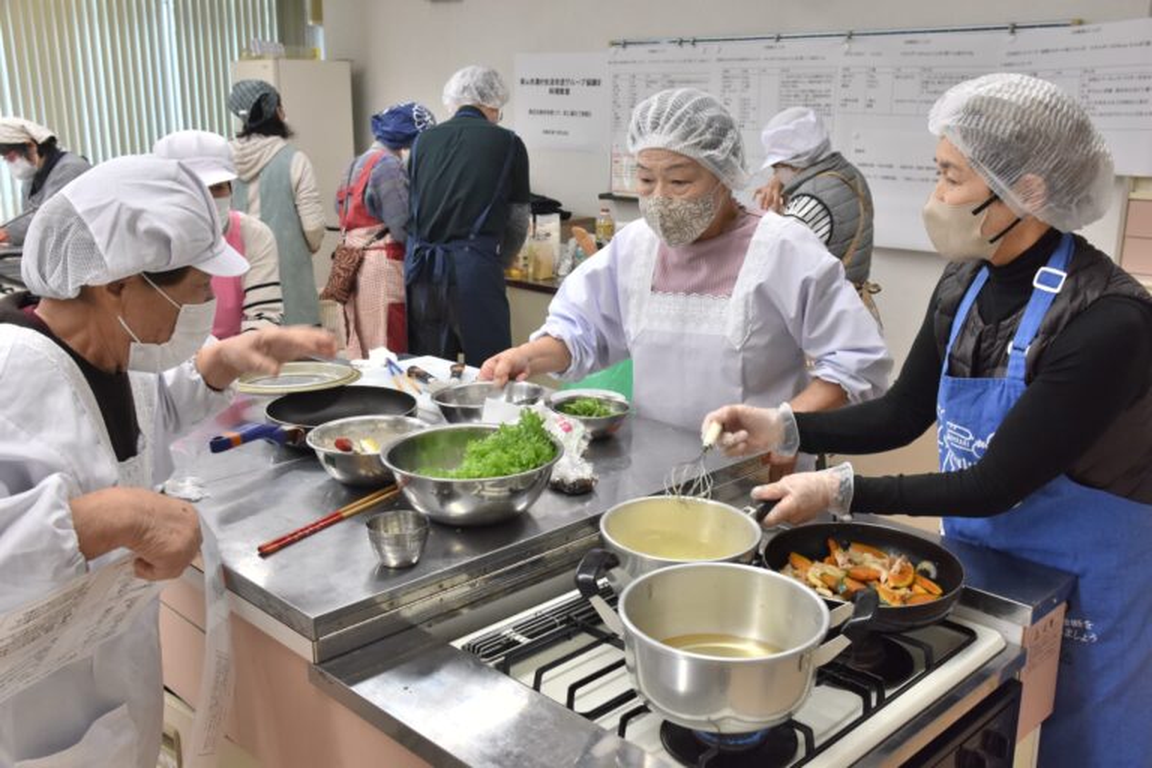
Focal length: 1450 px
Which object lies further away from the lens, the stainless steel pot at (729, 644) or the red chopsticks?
The red chopsticks

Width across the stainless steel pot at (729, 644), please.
About 0.21 meters

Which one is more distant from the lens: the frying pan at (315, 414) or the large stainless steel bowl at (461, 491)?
The frying pan

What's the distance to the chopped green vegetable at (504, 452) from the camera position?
About 2.14 meters

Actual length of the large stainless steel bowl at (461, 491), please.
About 0.23 meters

